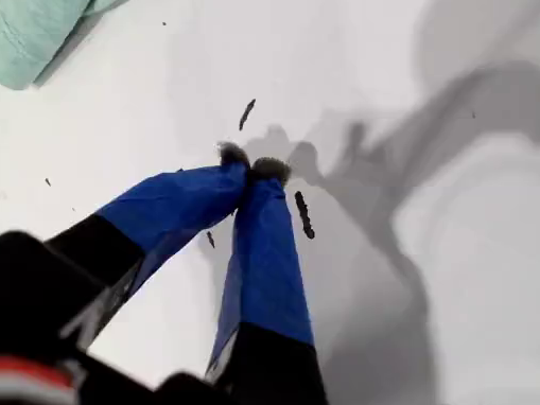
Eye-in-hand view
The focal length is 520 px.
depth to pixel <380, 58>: 121 mm
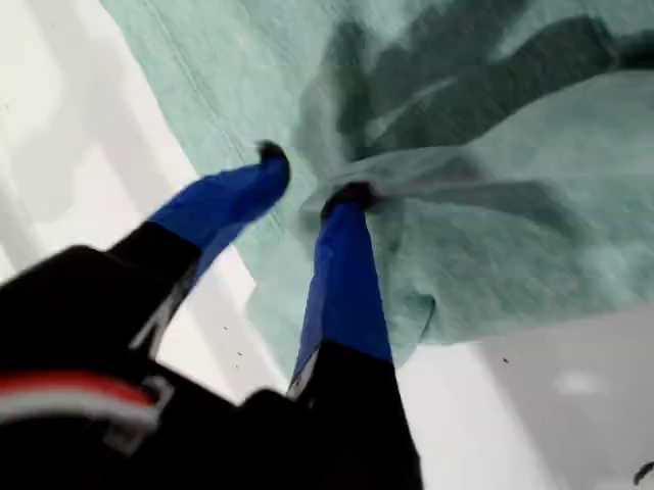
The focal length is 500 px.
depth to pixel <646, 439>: 167 mm
